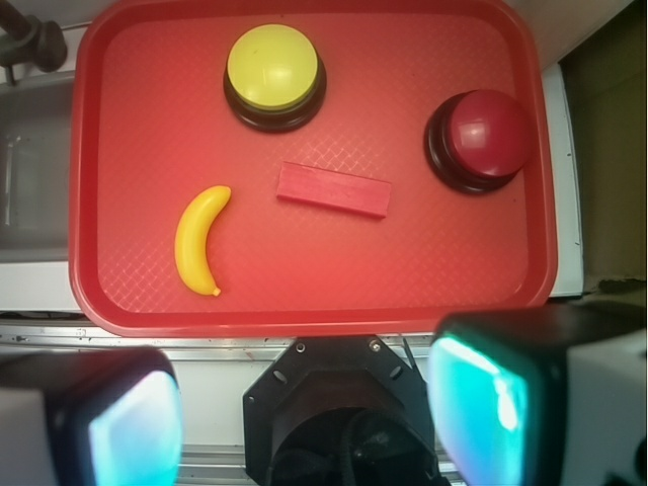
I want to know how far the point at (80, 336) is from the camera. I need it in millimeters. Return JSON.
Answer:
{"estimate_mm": 302}
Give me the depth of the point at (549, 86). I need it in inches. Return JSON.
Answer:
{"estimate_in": 12.3}
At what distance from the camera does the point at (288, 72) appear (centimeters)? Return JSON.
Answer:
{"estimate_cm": 26.5}
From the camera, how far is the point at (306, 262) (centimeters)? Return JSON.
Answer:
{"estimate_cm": 28.7}
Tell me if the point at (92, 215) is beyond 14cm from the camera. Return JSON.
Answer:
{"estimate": true}
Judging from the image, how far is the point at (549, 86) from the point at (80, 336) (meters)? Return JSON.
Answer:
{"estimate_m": 0.520}
